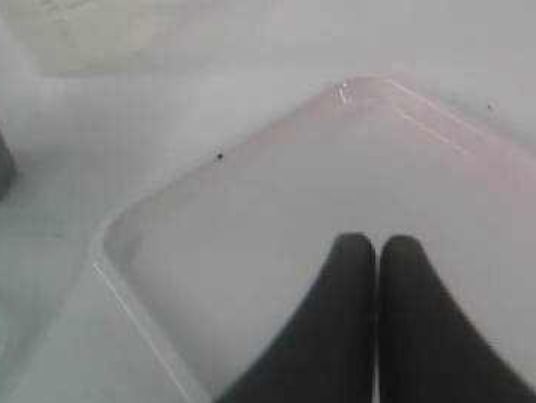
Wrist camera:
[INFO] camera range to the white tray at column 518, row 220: 33 cm
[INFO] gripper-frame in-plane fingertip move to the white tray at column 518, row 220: right by 7 cm, then down by 9 cm
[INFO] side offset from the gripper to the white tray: right by 7 cm
